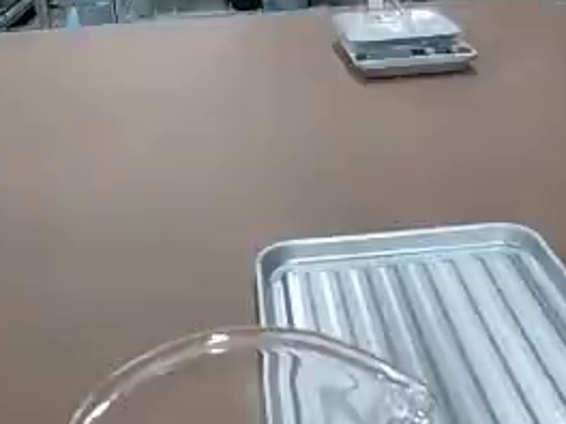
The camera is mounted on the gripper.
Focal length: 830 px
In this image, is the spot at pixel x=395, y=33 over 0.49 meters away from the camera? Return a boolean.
True
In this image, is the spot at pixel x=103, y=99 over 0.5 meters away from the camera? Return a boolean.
True
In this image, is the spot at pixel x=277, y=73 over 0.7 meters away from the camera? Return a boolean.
True
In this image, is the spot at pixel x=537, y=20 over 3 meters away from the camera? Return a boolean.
False
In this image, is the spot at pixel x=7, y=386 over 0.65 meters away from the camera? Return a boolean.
False
